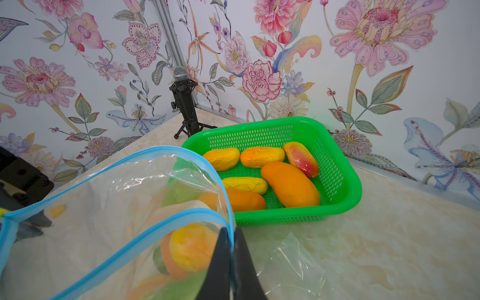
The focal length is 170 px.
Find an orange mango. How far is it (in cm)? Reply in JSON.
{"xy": [300, 157], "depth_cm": 40.9}
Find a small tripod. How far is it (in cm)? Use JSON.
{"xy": [182, 88], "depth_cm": 51.3}
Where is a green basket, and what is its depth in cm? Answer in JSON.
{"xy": [337, 183], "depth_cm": 33.1}
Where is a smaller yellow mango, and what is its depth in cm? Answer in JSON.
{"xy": [224, 158], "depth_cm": 45.8}
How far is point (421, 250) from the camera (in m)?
0.28
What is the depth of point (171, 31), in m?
0.72
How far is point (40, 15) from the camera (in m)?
0.48
